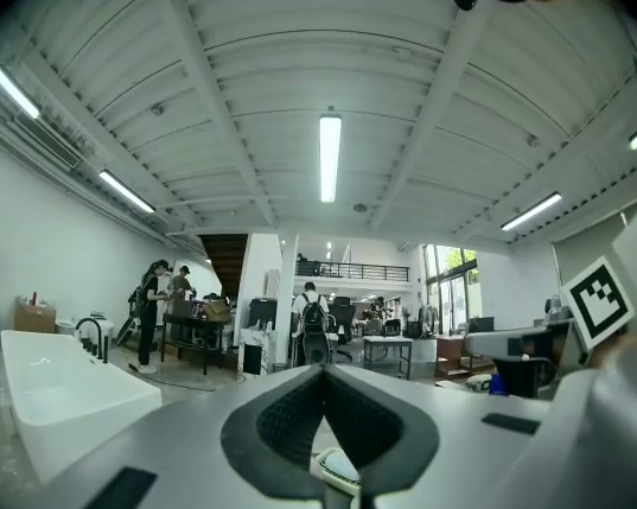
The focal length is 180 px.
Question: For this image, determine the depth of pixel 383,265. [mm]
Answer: 5611 millimeters

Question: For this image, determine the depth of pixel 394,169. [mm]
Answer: 2205 millimeters

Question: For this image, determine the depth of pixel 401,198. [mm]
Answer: 2762 millimeters

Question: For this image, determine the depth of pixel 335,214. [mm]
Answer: 3438 millimeters

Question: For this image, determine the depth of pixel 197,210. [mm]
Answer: 3435 millimeters

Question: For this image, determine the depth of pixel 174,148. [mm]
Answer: 1928 millimeters

